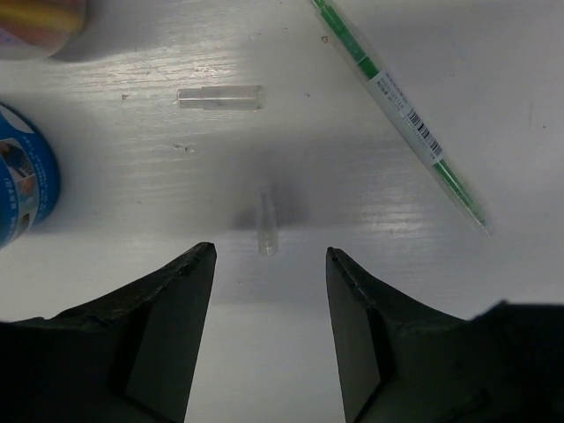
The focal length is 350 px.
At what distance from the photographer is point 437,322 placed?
0.067 meters

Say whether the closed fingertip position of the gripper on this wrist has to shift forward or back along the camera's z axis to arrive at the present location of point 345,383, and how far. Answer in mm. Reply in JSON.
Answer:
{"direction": "back", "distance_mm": 46}

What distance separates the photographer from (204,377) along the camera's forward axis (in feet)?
0.678

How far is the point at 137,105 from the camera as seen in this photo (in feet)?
0.484

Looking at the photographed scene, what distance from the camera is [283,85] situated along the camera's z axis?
14.7 cm

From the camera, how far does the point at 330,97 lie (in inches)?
5.88

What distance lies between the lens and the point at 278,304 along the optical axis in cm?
18.9

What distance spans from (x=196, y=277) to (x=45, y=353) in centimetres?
7.7

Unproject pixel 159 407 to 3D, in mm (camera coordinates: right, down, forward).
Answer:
(-32, 51, 90)

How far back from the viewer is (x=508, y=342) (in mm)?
35

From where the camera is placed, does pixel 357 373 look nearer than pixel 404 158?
Yes

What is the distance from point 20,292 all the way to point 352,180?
0.181 m

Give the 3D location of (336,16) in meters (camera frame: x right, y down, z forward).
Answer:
(0.021, -0.079, 0.136)

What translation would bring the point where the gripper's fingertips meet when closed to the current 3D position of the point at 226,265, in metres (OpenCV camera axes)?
(-0.022, 0.010, 0.029)

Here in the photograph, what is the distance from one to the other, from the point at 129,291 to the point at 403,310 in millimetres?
70

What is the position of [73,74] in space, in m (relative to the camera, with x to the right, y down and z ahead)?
(-0.087, -0.058, 0.142)

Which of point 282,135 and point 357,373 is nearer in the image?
point 357,373

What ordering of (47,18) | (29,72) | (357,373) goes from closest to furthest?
(357,373) → (47,18) → (29,72)

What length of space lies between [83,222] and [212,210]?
63 millimetres

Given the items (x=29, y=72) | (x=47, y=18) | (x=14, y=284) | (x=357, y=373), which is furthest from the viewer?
(x=14, y=284)

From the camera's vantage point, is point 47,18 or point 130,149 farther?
point 130,149

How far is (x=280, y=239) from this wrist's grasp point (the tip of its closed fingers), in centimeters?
2.5

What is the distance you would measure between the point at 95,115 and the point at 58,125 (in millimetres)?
17

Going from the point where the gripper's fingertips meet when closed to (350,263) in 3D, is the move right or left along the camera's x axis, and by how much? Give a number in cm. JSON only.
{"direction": "right", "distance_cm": 3.0}

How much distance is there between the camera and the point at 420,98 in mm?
150

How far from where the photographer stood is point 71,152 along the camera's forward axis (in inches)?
6.06

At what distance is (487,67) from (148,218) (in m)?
0.167
